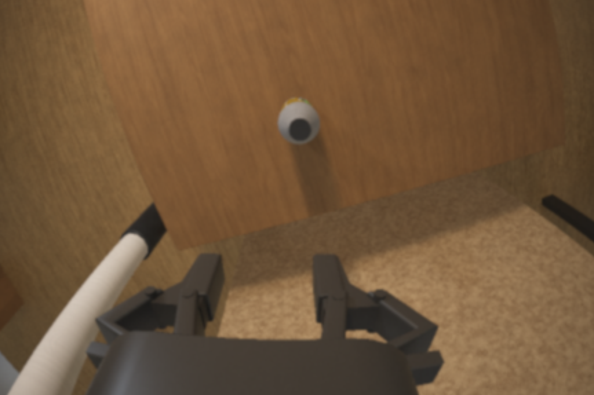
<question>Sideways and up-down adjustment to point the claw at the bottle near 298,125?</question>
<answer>You'd go 2.1 centimeters to the right and 1.5 centimeters up.</answer>
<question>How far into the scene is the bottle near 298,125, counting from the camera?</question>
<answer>Looks like 38.8 centimeters.</answer>
